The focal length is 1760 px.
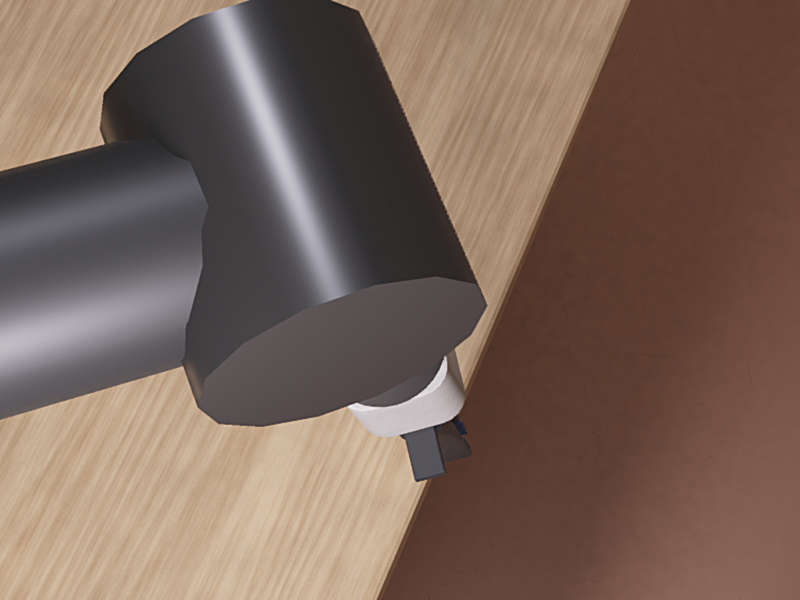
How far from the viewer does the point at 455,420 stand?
821 mm

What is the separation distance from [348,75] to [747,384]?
4.034 ft

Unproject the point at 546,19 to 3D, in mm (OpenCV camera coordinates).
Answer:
(89, -170, 1068)

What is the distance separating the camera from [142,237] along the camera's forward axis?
50.8cm

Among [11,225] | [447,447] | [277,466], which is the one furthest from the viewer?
[277,466]

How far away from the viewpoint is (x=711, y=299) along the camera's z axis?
1735 mm

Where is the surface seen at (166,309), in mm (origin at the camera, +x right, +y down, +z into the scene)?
(-68, 3, 513)

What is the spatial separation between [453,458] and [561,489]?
837 millimetres

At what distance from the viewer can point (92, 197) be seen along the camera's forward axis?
0.51 m

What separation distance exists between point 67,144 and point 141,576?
264 millimetres

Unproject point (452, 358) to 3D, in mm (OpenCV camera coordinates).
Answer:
(21, 24, 709)

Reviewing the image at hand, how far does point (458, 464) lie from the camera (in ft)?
5.47

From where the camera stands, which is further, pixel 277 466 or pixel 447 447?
pixel 277 466

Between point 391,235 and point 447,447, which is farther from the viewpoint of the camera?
point 447,447

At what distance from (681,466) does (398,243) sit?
1.20 metres

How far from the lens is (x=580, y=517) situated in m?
1.65

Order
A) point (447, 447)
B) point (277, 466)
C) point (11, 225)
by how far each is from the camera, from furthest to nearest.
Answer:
point (277, 466) → point (447, 447) → point (11, 225)

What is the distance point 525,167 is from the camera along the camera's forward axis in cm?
102.8

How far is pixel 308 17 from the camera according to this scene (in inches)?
21.12

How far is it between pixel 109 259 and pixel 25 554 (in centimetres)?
46.9

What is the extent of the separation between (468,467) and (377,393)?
1.10 m

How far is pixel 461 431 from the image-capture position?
83.8 centimetres
